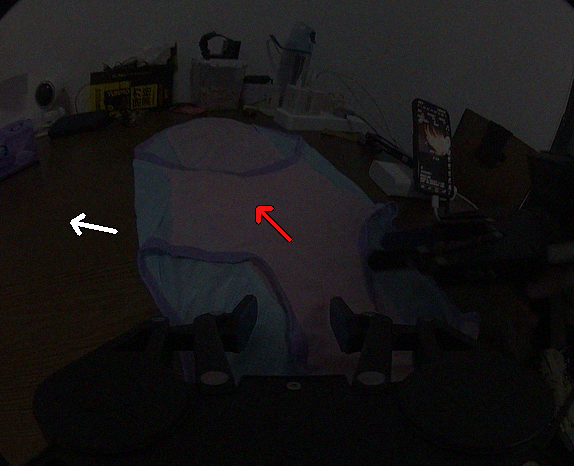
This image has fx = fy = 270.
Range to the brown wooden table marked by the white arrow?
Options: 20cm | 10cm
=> 20cm
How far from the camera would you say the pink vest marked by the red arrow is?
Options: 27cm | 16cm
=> 27cm
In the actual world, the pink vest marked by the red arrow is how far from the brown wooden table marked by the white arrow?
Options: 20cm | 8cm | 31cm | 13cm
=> 20cm
